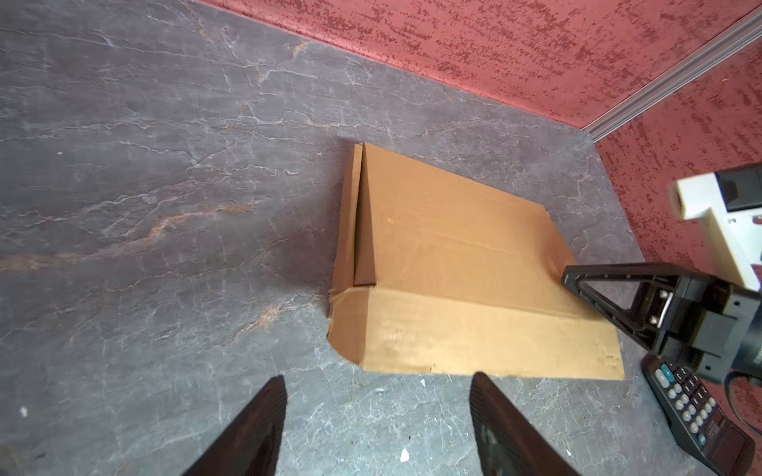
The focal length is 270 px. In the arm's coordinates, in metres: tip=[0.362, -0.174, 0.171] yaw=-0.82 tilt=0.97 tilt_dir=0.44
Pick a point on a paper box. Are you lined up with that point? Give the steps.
Paper box: at (453, 267)
Going straight down, the gripper lands at: (301, 376)
Gap right in the image ≈ 0.096 m
Gap up in the image ≈ 0.075 m
Image right, in the arm's axes = (cos(yaw), sin(yaw)) = (cos(-0.82), sin(-0.82)) = (0.682, -0.731)
Image up, in the arm's axes = (-sin(yaw), cos(yaw)) = (0.731, 0.682)
Move = gap right × image right + gap up × image up = 0.096 × (0.682, -0.731) + 0.075 × (0.731, 0.682) = (0.120, -0.019) m
Goal = tip + move = (0.362, -0.174) + (0.120, -0.019) = (0.482, -0.193) m
Distance to move = √(0.120² + (-0.019)²) = 0.121 m
Lined up (within 0.02 m)? 0.121 ≥ 0.02, so no
